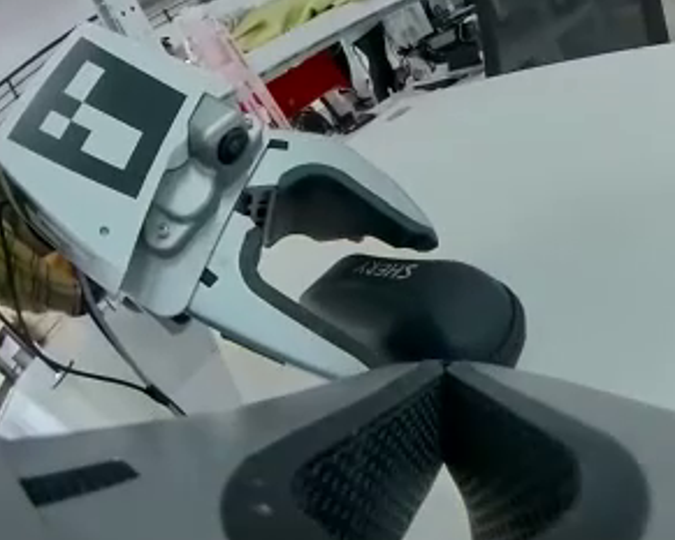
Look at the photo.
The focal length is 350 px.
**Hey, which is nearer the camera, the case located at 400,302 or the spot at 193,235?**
The spot at 193,235 is in front.

